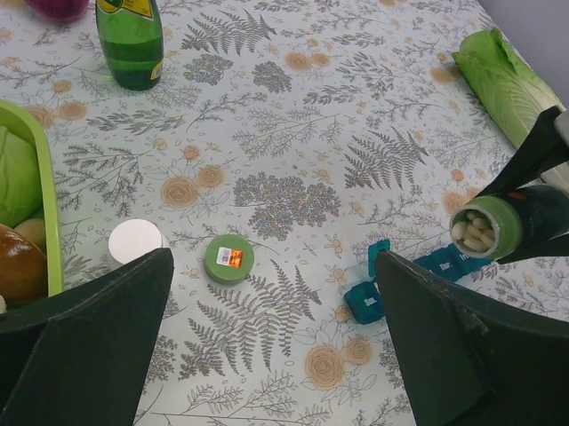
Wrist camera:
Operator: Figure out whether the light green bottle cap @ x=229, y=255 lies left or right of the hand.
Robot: Left.
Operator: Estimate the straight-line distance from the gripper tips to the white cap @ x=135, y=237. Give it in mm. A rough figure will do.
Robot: About 157 mm.
